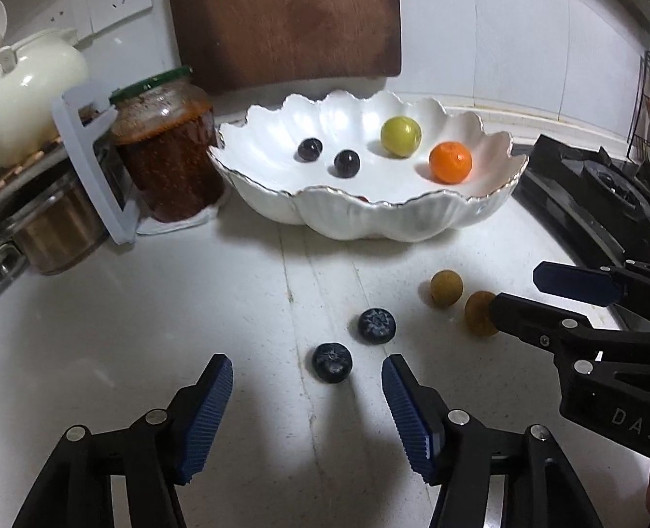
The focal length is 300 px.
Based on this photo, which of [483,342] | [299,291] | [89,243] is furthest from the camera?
[89,243]

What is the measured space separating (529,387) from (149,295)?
276mm

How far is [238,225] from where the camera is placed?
0.259m

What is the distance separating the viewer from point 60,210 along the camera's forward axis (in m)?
0.201

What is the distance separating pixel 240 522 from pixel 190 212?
0.263 m

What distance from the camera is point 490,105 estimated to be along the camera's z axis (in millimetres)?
401

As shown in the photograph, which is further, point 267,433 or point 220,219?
point 220,219

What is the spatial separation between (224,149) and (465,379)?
0.839ft

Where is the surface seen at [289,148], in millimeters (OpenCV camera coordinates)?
(-39, -132, 321)

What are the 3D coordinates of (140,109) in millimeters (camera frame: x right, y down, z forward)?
(-151, -134, 190)

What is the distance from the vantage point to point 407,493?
0.105m

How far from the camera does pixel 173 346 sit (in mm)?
171

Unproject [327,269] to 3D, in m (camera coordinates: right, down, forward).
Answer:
(0.002, 0.004, 0.212)

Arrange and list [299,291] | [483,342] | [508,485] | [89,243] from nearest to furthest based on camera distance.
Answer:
1. [508,485]
2. [483,342]
3. [299,291]
4. [89,243]

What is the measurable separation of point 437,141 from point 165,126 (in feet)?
0.958

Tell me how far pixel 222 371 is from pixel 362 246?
0.157 meters

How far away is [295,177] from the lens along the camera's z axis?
296mm

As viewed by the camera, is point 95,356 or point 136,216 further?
point 136,216

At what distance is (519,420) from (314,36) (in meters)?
0.402

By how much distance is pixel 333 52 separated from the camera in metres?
0.292

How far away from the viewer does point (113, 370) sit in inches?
6.15

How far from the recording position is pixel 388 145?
0.309 metres

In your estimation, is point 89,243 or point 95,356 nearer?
point 95,356
